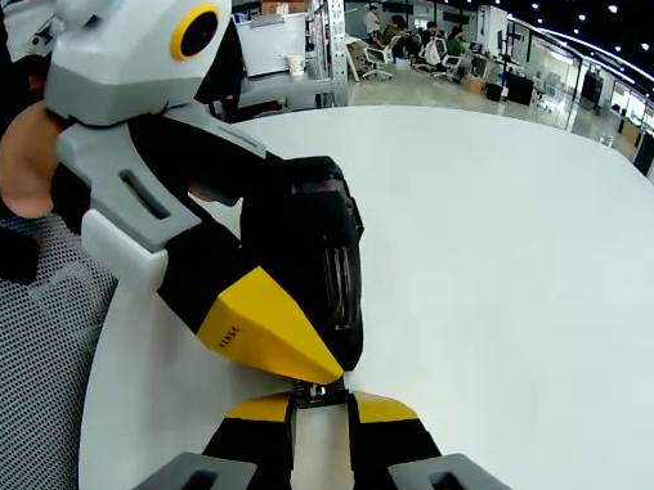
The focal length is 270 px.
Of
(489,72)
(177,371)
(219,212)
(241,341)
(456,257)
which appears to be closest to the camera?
(241,341)

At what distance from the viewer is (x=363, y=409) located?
0.283 feet

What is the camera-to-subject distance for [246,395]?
0.12 meters

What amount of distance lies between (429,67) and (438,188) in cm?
474.1

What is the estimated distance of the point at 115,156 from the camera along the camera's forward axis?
0.238 ft

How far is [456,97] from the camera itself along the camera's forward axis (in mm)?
2956

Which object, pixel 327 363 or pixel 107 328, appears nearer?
pixel 327 363

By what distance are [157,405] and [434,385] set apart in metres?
0.15

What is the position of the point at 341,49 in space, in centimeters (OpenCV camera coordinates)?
(5.5, -64.0, 72.2)

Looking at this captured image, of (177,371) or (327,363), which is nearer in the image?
(327,363)

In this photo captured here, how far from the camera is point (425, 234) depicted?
0.640 ft

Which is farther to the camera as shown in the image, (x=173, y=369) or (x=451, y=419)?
(x=173, y=369)

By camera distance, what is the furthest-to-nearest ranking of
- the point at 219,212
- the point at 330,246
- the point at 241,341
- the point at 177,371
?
1. the point at 219,212
2. the point at 177,371
3. the point at 330,246
4. the point at 241,341

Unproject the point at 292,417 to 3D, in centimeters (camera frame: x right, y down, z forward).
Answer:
(-1.2, 6.4, 8.7)

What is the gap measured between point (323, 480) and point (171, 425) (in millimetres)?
85

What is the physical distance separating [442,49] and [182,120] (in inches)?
193.21

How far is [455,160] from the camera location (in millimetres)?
282

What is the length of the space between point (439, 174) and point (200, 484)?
0.960 feet

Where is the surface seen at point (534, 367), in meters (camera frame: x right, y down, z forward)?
(0.125, 0.069, 0.114)

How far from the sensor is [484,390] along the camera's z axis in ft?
0.37

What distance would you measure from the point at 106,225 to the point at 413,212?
0.20m

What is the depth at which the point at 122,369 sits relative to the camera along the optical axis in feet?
0.41

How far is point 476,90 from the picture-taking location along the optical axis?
3.18 m
